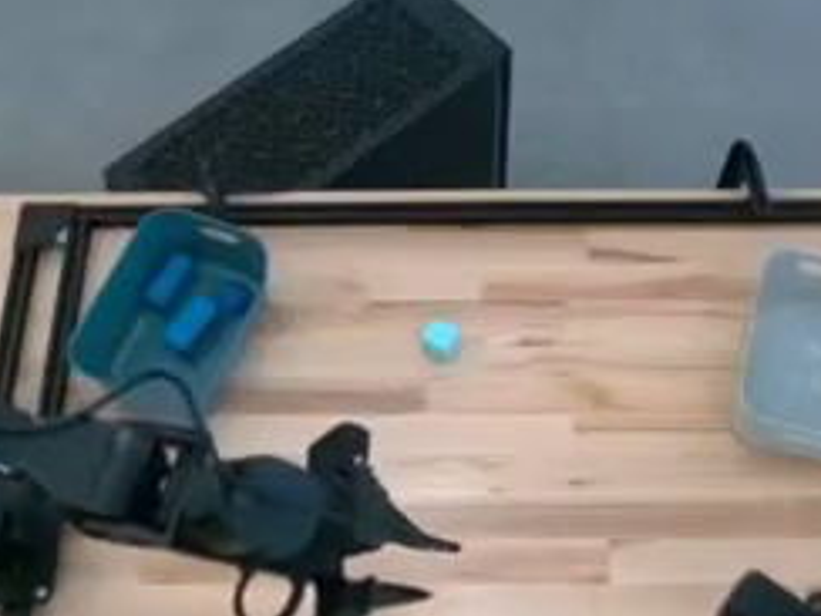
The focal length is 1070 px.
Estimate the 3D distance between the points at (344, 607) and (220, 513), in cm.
13.2
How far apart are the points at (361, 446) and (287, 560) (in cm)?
10.7
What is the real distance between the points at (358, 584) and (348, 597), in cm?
1.4
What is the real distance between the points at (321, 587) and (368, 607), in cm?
3.9
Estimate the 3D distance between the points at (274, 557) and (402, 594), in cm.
10.8
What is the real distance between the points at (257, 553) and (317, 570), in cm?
4.9
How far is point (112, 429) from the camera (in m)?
0.701
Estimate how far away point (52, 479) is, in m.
0.680
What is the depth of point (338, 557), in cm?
75.9
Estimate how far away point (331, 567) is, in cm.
75.4
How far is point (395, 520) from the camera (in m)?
0.826
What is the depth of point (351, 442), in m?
0.810
